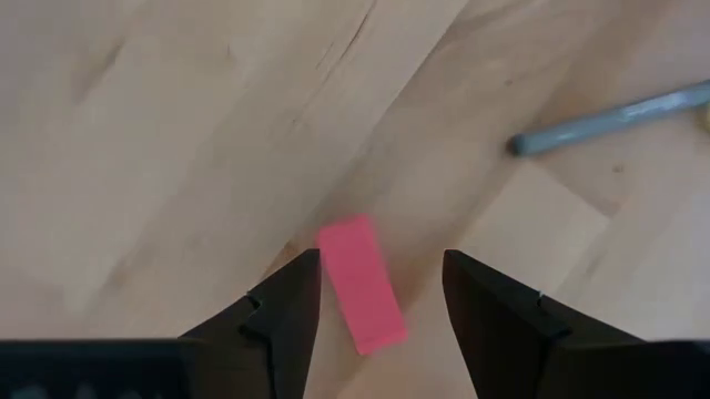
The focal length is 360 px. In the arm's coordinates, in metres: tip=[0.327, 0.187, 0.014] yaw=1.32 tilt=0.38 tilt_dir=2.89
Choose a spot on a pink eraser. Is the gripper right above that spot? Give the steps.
Pink eraser: at (361, 284)
Where the gripper would land: (380, 254)
Offset right in the image ≈ -0.007 m
Offset up in the image ≈ -0.011 m
Image right, in the arm's axes = (cos(yaw), sin(yaw)) = (cos(1.32), sin(1.32)) = (0.248, 0.969)
Image up, in the arm's axes = (-sin(yaw), cos(yaw)) = (-0.969, 0.248)
Move = offset right · image right + offset up · image up = -0.007 · (0.248, 0.969) + (-0.011) · (-0.969, 0.248) = (0.009, -0.010) m
New position = tip + move = (0.327, 0.187) + (0.009, -0.010) = (0.336, 0.177) m
Length of the move = √(0.009² + (-0.010)²) = 0.013 m
Lined up (within 0.02 m)? 0.013 < 0.02, so yes
